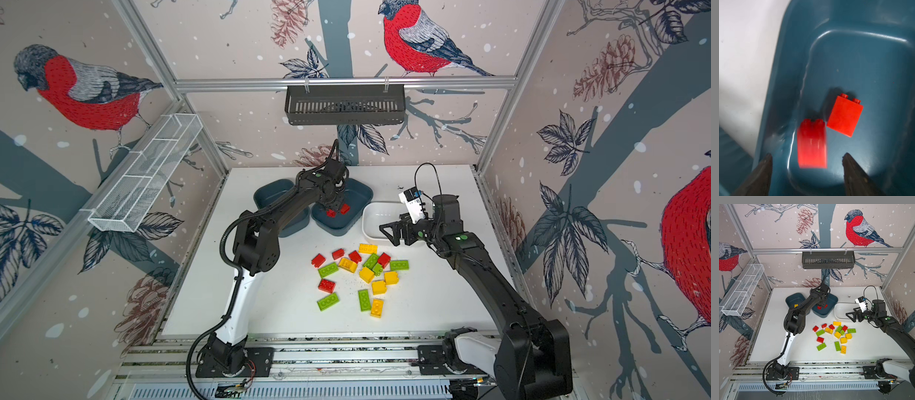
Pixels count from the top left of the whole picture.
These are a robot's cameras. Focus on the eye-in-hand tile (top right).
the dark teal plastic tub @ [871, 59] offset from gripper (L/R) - 82 millimetres right.
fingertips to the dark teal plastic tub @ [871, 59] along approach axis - 80 millimetres.
